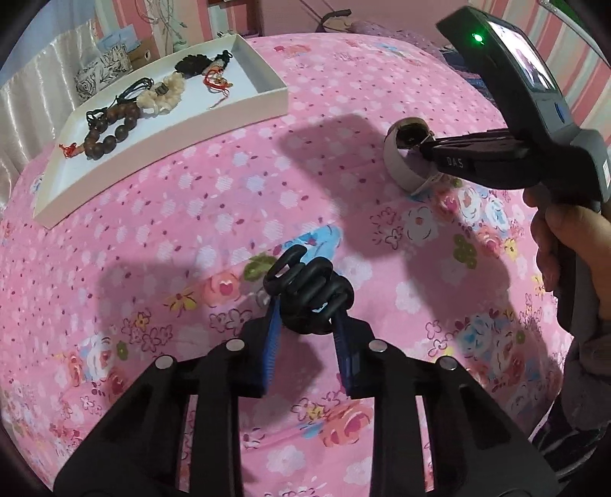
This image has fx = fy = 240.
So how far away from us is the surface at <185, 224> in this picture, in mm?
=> Depth: 170 millimeters.
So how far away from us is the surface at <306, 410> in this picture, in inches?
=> 4.8 inches.
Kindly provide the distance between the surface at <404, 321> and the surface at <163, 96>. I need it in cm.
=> Estimated: 35.3 centimeters.
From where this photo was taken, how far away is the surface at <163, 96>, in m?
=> Around 0.217 meters.
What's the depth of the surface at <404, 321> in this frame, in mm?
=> Around 147 millimeters.
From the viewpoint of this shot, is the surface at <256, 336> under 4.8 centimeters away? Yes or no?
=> No.
